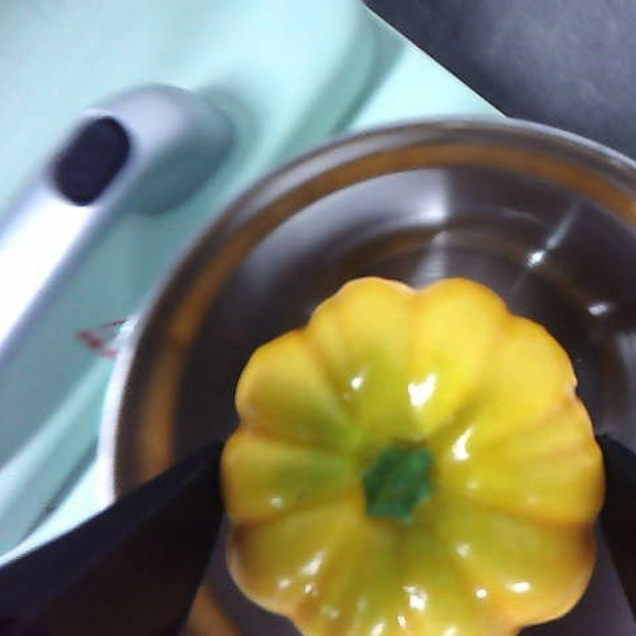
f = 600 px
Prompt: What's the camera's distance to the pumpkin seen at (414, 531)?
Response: Maybe 9.4 centimetres.

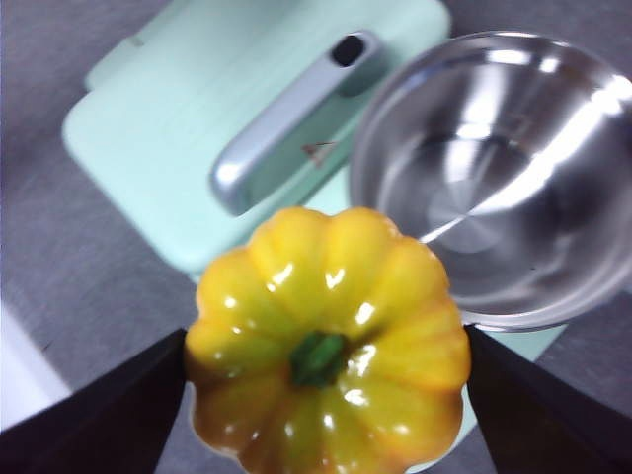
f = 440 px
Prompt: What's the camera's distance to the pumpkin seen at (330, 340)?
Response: Maybe 10.0 centimetres.

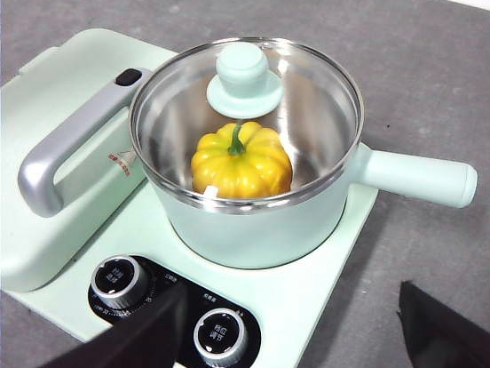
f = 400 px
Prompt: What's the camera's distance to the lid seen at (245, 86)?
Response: Maybe 24.7 centimetres.

